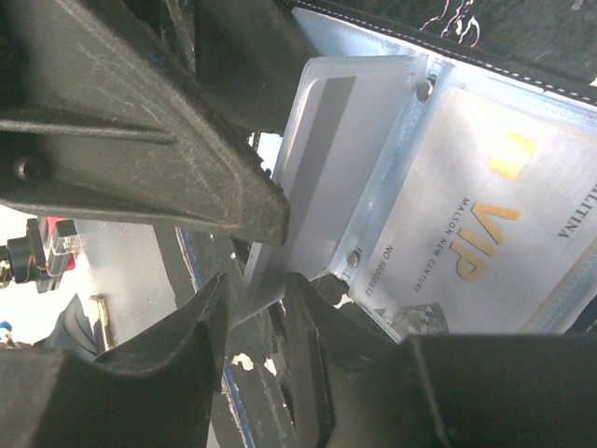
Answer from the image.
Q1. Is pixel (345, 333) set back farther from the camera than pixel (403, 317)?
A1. Nope.

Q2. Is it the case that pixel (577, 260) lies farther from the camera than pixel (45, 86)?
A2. Yep.

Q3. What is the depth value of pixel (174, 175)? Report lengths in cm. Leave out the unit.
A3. 9.8

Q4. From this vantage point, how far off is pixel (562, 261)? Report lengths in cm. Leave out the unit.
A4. 11.8

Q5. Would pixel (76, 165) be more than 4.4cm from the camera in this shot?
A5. Yep.

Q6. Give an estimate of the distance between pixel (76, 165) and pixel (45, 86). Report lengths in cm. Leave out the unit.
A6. 2.1

